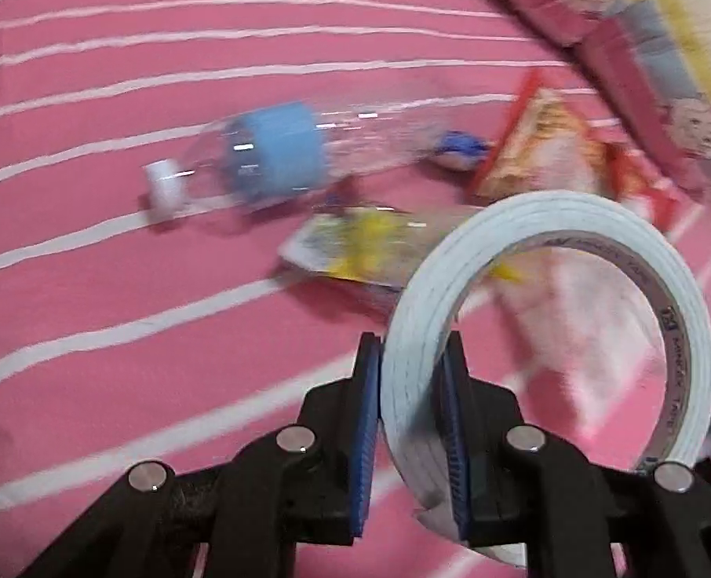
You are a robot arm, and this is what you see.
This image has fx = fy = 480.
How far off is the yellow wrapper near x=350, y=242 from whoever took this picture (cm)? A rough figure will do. ~28 cm
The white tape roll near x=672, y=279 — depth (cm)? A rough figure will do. ~12 cm
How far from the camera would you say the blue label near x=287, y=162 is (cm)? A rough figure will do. ~27 cm
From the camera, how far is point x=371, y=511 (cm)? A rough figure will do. ~23 cm
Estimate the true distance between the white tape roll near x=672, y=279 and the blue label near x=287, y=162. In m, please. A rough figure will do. ~0.21 m
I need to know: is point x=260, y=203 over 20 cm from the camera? Yes
